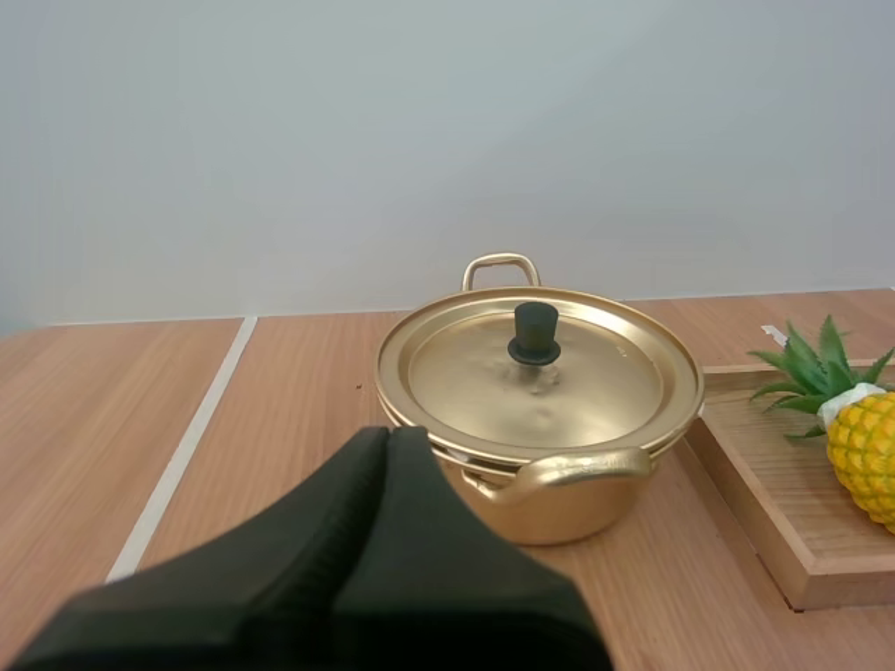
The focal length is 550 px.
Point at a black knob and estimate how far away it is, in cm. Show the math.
Location: (532, 334)
Edge pixels: (534, 302), (534, 365)
Size in the image = 365 − 302 = 63 px
Real size ≈ 3.3 cm
Distance = focal length × real size / size in the image = 550 × 3.3 / 63 = 28.8 cm
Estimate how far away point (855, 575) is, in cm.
23.5
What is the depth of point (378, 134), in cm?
42.1
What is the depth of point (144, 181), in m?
0.429
